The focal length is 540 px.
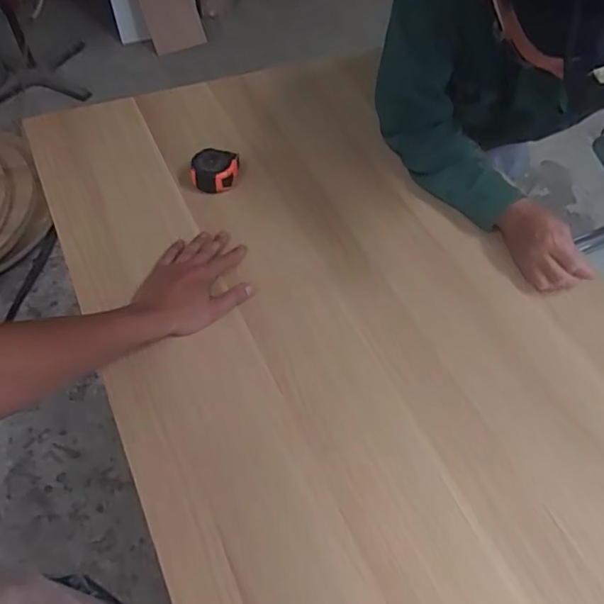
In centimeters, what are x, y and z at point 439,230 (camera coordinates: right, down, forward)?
(20.3, -10.5, 80.0)

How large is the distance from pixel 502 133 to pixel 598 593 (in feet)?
2.28

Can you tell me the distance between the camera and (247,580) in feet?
1.77

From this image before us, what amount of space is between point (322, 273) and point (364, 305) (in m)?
0.07

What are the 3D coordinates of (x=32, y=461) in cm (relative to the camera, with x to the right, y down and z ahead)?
(-71.6, 42.3, 144.2)

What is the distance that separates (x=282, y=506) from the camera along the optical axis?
58.2 centimetres

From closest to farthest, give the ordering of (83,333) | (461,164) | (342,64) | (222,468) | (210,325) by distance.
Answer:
(83,333) → (222,468) → (210,325) → (461,164) → (342,64)

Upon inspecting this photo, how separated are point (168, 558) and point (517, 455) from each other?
378 millimetres

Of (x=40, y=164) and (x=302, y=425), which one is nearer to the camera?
(x=302, y=425)

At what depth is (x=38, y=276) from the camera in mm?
1791

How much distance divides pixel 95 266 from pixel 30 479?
0.90 metres

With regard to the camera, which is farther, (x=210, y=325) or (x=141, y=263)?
(x=141, y=263)

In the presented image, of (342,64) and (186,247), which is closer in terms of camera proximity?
(186,247)

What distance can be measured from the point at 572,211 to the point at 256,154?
1.88m

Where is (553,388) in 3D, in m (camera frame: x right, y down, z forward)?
(0.289, 0.099, 0.624)

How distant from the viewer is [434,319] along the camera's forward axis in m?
0.69

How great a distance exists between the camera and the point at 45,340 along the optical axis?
49.4cm

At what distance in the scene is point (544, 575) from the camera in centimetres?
53.7

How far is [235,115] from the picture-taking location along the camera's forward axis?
959 millimetres

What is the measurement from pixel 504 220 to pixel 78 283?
0.61 metres

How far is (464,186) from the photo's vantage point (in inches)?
32.02

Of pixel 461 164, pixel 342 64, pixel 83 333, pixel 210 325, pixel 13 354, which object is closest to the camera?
pixel 13 354

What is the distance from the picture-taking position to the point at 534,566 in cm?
54.1
